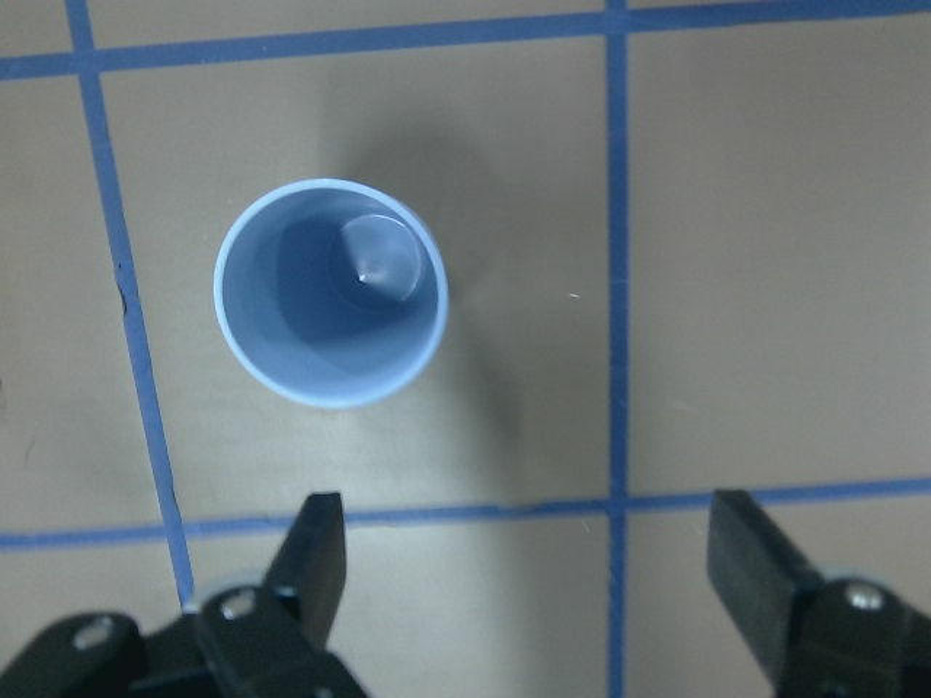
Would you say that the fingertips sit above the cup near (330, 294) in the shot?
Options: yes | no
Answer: no
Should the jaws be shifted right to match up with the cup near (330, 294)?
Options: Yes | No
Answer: No
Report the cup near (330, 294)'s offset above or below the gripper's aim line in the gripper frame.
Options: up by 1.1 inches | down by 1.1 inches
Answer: up by 1.1 inches
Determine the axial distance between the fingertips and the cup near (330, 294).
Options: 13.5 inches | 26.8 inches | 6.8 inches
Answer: 6.8 inches
